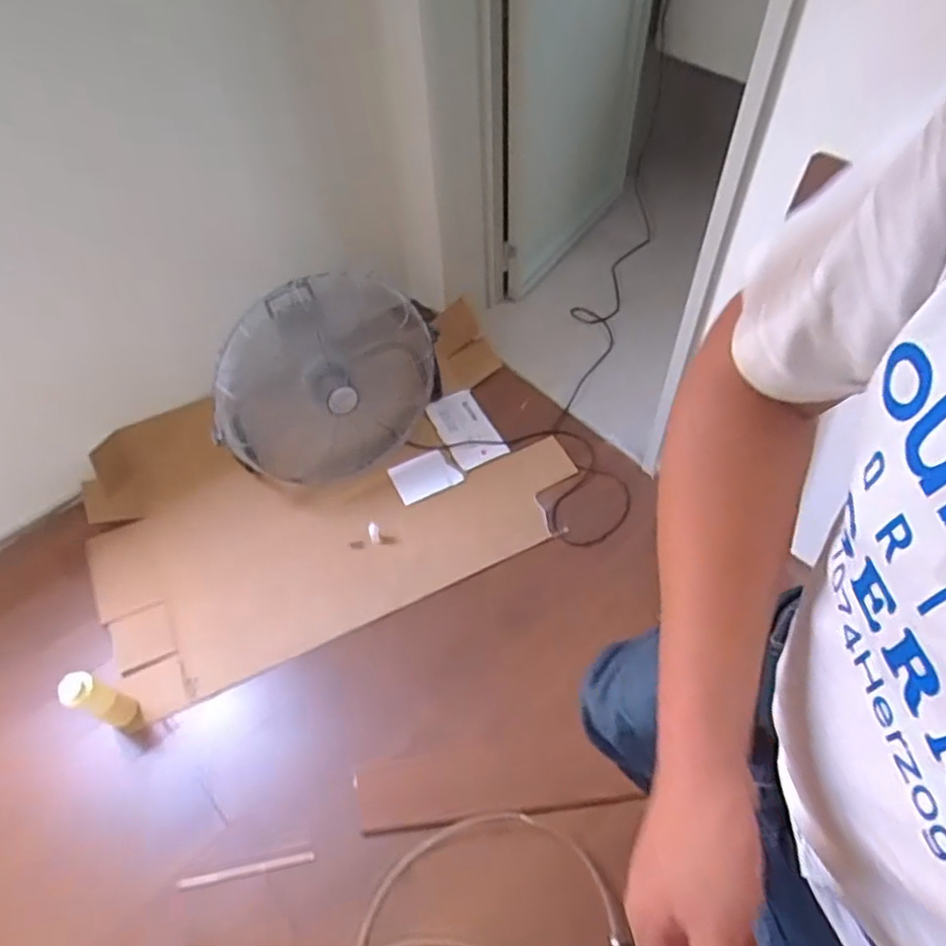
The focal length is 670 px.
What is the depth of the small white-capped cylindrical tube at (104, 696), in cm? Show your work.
Endpoints: (58, 683), (142, 719)
Real span ≈ 18.7 cm
Span in the image = √((142 − 58)² + (719 − 683)²) = 91 px
Distance = focal length × real span / span in the image = 670 × 18.7 / 91 = 137.7 cm
